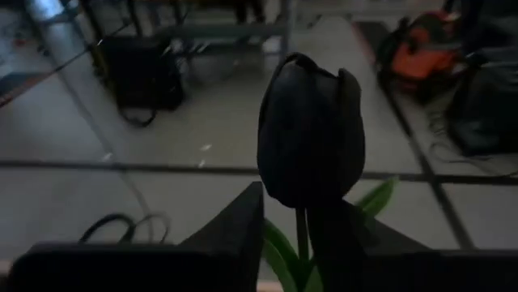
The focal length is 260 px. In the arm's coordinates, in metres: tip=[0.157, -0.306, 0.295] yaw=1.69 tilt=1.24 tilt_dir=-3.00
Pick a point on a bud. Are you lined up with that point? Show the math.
Bud: at (312, 139)
Where the gripper would land if lowered vertically: (286, 192)
Error right in the picture ≈ 0.008 m
Error up in the picture ≈ -0.007 m (measured in the arm's xy plane; from this camera angle, the point appears above the landing spot)
Picture right, in the arm's axes = (cos(yaw), sin(yaw)) = (cos(1.69), sin(1.69)) = (-0.119, 0.993)
Picture up, in the arm's axes = (-sin(yaw), cos(yaw)) = (-0.993, -0.119)
Move = error right · picture right + error up · picture up = 0.008 · (-0.119, 0.993) + (-0.007) · (-0.993, -0.119) = (0.006, 0.009) m
Goal = tip + move = (0.157, -0.306) + (0.006, 0.009) = (0.163, -0.297) m
Length of the move = √(0.006² + 0.009²) = 0.011 m
Lined up (within 0.02 m)? 0.011 < 0.02, so yes
